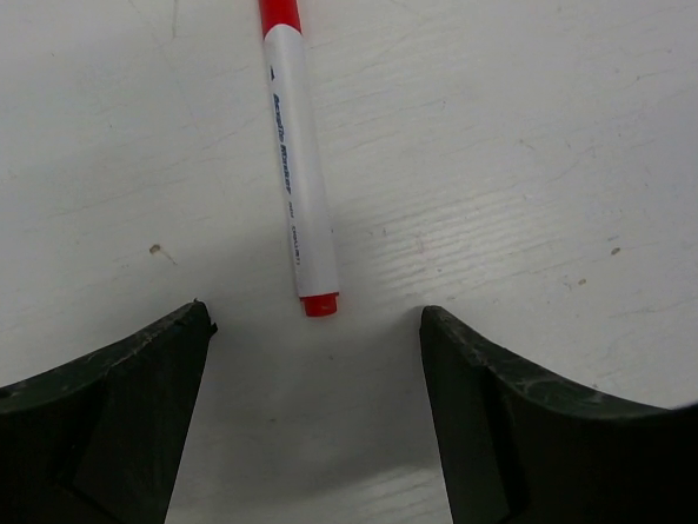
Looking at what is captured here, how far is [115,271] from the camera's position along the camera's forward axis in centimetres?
15.1

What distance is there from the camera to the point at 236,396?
150mm

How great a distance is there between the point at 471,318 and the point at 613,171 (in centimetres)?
6.8

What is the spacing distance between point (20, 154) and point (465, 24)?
15.8 cm

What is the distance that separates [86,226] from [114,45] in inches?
2.48

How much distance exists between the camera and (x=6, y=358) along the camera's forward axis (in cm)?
14.9

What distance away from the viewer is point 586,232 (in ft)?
0.51

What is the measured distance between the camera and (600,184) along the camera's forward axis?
15.6 cm

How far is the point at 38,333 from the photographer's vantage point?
15.0 cm

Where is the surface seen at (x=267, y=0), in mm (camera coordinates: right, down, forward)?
(-26, -85, 148)

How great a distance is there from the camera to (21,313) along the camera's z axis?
150 millimetres

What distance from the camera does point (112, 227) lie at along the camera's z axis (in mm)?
151

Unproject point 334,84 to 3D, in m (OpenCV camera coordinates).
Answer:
(-0.005, -0.060, 0.155)

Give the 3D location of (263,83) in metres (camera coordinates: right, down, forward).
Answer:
(-0.029, -0.060, 0.154)

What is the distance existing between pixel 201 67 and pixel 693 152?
16.7cm

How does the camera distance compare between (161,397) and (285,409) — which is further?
(285,409)

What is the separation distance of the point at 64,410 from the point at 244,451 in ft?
0.29

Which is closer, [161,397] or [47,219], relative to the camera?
[161,397]

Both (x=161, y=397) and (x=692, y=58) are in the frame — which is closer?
(x=161, y=397)

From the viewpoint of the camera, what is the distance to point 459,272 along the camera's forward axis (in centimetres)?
15.3

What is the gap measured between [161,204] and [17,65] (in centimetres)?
7.1
